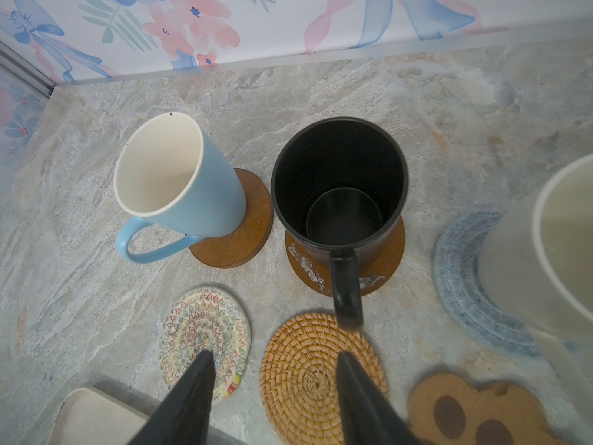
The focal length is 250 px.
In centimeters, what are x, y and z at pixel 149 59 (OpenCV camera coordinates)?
(-25.2, -26.0, 40.4)

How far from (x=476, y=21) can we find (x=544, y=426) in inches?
13.68

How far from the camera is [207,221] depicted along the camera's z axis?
208 mm

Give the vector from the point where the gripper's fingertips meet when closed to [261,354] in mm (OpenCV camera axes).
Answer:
(-25, 68, 142)

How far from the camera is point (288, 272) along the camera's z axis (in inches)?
9.95

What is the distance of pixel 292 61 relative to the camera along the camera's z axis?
33.3 centimetres

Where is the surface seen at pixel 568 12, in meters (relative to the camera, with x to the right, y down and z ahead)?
(0.264, -0.192, 0.271)

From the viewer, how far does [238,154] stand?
1.015ft

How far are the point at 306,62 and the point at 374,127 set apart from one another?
0.221m

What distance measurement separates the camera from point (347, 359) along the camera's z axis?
8.7 centimetres

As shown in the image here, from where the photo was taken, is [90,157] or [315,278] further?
[90,157]

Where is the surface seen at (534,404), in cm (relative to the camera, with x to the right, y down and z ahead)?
(15.8, 11.4, 18.3)

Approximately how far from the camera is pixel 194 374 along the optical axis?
0.077 m

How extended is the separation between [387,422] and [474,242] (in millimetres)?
200

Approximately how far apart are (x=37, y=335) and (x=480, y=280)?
50.5 centimetres

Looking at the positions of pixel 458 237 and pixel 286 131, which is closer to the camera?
pixel 458 237

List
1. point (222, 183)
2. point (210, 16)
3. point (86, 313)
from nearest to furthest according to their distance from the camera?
1. point (222, 183)
2. point (86, 313)
3. point (210, 16)

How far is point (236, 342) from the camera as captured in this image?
238 mm

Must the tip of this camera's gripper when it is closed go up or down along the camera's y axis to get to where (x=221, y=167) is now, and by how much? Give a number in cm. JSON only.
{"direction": "up", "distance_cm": 9.2}

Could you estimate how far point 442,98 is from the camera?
10.51 inches

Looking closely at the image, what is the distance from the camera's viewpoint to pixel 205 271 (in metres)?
0.274

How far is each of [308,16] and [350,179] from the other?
8.57 inches

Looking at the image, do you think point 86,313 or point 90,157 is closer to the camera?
point 86,313

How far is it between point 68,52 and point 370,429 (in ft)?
2.167

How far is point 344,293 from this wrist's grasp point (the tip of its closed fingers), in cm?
6.8

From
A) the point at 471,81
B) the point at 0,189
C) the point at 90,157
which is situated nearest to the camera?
the point at 471,81

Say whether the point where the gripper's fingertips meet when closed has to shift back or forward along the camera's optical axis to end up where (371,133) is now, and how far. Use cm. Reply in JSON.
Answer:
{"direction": "forward", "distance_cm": 6.8}
